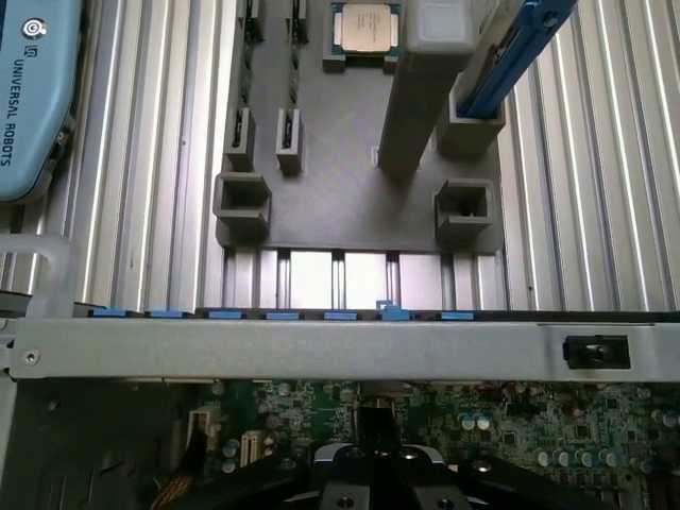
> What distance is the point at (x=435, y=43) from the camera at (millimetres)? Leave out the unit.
175
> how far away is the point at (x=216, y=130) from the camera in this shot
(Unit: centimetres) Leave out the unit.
32.8
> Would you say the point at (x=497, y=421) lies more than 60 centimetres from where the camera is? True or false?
False.
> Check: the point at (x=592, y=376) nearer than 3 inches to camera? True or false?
False.
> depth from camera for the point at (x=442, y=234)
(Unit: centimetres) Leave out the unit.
29.1
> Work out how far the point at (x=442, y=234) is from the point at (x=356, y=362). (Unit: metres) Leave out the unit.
0.189
